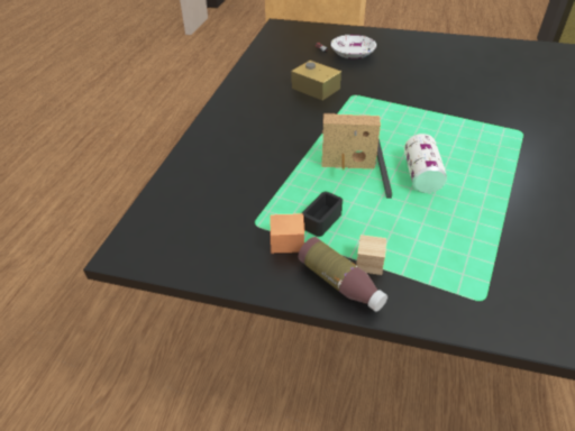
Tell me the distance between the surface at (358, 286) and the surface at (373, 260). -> about 6.9cm
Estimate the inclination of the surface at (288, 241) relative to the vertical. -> about 0°
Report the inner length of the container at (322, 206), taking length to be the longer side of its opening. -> about 6.9cm
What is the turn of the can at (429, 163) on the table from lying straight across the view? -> about 88°
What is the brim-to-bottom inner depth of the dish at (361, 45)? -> about 1.9cm
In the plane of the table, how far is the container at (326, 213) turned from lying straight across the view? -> about 54°
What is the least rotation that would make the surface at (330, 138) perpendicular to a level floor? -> about 0°
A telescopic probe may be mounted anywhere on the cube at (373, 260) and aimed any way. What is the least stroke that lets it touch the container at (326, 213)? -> about 7.3cm
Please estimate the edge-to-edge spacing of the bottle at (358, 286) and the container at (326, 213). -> about 3.5cm
